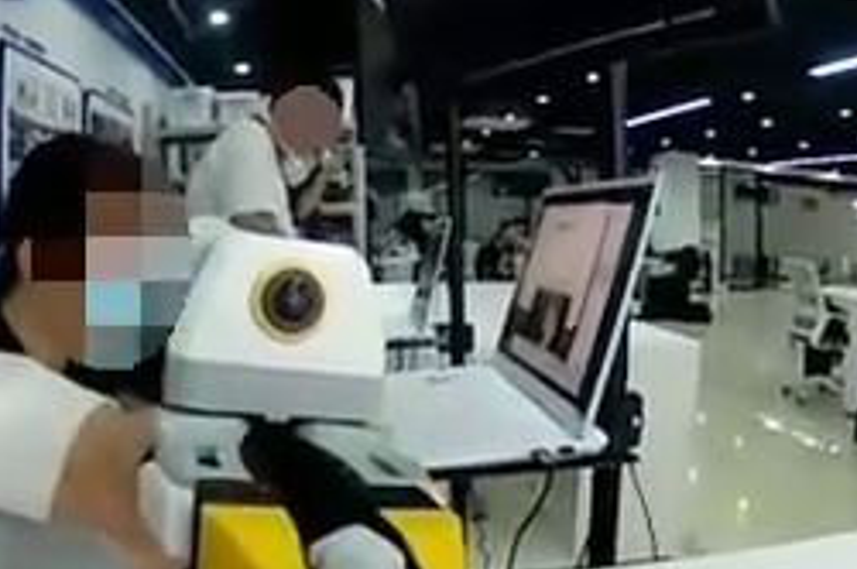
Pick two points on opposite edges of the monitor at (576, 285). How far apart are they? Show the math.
Physical span ≈ 22.5 cm
Edge pixels: (545, 390), (607, 183)
Span in the image = sqrt((607 - 545)^2 + (390 - 183)^2) = 216 px
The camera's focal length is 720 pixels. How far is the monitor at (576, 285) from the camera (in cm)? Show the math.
Depth = focal length * physical span / span in the image = 720 * 22.5 / 216 = 75.0 cm
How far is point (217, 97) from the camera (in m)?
4.652
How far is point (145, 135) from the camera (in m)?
4.298
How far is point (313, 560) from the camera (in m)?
0.175
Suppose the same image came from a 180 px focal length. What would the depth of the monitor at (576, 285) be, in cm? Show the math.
Depth = focal length * physical span / span in the image = 180 * 22.5 / 216 = 18.8 cm
